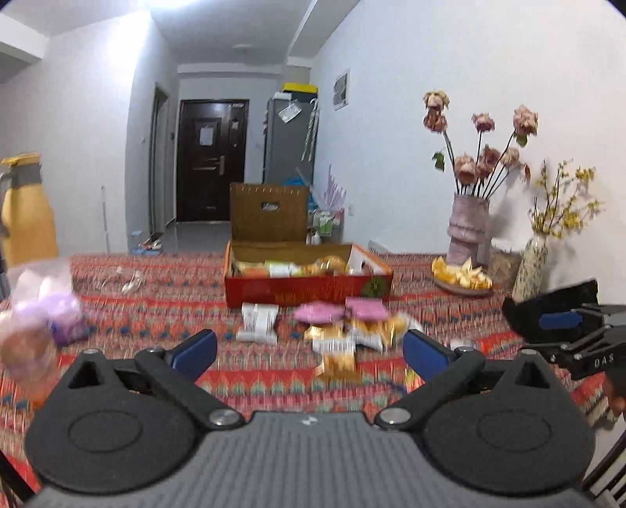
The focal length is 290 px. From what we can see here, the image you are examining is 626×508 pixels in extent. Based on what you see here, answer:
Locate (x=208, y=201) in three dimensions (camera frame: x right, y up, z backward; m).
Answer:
(-1.748, 1.003, -4.684)

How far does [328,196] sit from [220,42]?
8.833ft

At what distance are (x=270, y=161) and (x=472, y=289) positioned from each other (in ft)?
9.383

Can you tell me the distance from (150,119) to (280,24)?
1.910 m

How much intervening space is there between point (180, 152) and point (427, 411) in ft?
16.805

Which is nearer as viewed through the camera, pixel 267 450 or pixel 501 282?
pixel 267 450

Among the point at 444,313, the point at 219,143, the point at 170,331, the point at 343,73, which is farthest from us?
the point at 219,143

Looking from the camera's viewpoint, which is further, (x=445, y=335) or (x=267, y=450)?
(x=445, y=335)

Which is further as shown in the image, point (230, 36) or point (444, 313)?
point (230, 36)

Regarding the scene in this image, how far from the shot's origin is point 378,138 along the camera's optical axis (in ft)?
5.581

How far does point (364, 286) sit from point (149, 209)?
361.6 cm

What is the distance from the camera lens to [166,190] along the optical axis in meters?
4.115

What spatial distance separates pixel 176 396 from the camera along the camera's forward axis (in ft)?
0.210

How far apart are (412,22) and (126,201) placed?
9.216 feet

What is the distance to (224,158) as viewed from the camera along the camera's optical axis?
14.929 feet

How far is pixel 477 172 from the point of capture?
670 mm

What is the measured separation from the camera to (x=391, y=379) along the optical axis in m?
0.364

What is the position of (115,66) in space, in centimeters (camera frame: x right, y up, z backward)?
(-192.2, 190.2, -189.8)

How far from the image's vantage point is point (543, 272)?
57.4cm

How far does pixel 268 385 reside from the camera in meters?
0.341

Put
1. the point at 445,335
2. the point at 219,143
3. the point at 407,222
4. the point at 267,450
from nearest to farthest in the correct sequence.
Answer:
1. the point at 267,450
2. the point at 445,335
3. the point at 407,222
4. the point at 219,143

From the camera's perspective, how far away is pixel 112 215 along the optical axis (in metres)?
2.386

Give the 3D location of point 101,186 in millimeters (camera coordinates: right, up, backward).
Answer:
(-2059, 719, -2263)
